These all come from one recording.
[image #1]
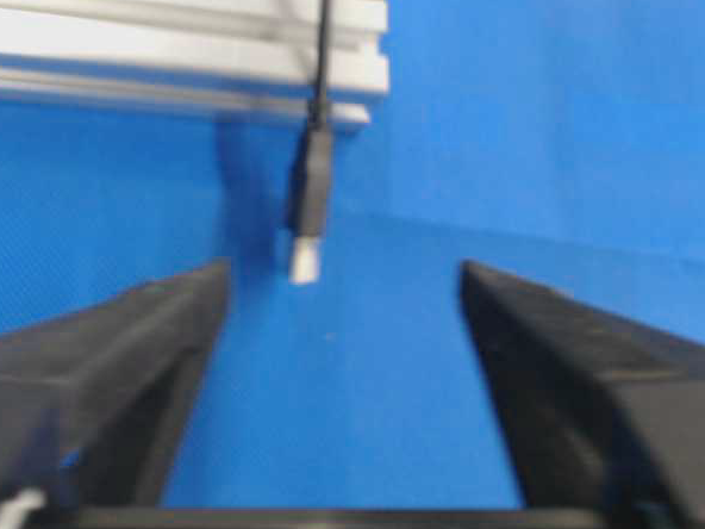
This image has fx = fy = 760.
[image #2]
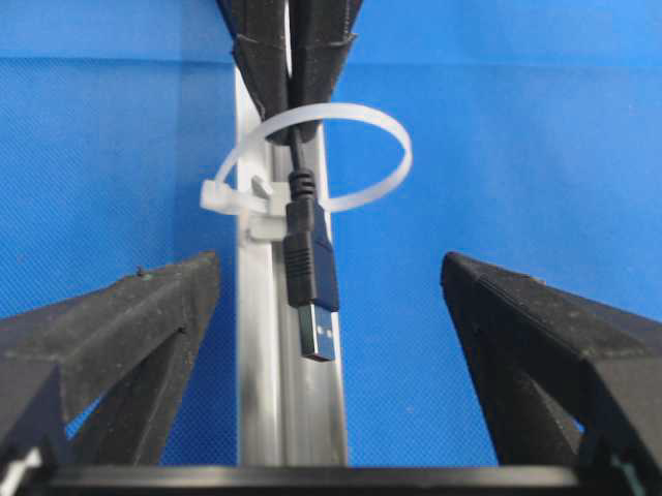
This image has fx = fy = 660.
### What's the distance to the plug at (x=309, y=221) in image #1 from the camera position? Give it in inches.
7.6

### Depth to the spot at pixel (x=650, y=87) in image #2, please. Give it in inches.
11.0

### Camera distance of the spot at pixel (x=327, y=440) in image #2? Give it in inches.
6.8

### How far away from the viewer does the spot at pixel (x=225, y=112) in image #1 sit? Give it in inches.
8.4

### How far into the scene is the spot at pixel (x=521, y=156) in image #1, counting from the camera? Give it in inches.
9.7

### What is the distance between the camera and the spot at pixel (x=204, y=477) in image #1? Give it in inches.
7.6

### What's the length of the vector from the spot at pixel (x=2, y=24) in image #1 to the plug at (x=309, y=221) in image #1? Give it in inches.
3.5

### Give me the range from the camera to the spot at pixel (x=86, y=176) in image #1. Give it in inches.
8.1

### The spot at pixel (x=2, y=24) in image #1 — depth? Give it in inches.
7.2

